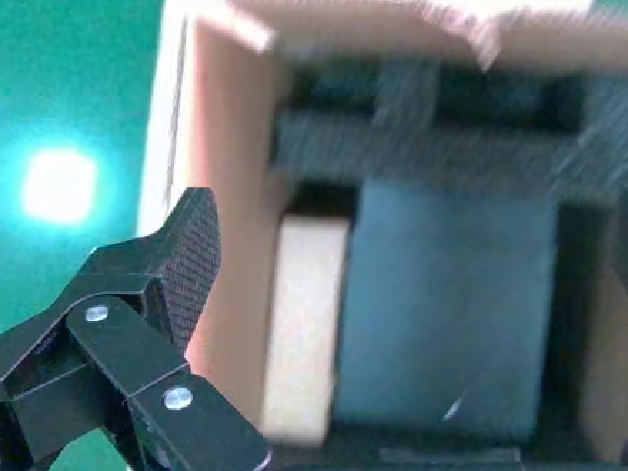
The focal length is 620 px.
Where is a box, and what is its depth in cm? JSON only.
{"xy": [310, 321], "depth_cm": 46.9}
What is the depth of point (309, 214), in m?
0.475
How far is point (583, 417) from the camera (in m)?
0.499
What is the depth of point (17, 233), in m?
0.503
